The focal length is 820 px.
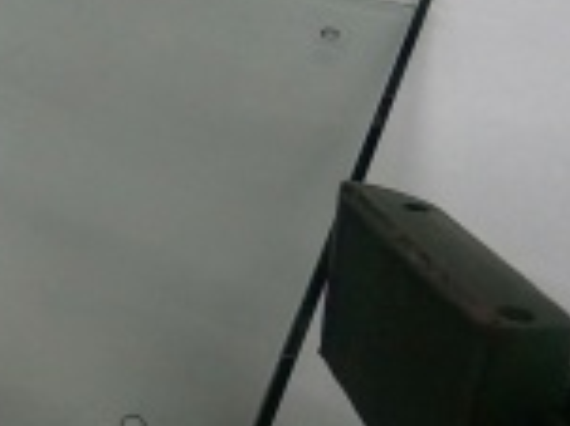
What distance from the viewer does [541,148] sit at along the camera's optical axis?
154 mm

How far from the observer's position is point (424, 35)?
0.544ft

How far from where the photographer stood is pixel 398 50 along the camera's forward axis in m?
0.164

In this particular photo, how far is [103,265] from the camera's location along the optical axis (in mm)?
142

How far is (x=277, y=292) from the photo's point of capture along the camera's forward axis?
14.0 centimetres

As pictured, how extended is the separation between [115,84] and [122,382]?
60 millimetres

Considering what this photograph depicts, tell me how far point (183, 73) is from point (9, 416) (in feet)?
0.241

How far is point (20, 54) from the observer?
16.3 cm

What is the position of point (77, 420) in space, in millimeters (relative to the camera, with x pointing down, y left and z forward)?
(34, 33, 129)

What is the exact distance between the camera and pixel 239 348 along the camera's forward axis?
0.136 m

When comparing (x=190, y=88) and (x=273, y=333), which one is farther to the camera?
(x=190, y=88)

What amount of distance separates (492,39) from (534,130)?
0.067ft

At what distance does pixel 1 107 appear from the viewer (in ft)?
0.516

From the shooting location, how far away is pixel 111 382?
13.2cm

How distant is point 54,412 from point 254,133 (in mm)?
62

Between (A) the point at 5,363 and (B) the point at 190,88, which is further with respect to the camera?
(B) the point at 190,88

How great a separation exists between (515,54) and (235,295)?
69mm

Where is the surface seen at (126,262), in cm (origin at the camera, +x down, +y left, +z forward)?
(0.9, 2.8, 14.2)

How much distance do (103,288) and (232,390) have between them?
0.028 metres

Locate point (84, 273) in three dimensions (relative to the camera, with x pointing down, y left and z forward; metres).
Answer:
(0.011, 0.035, 0.141)
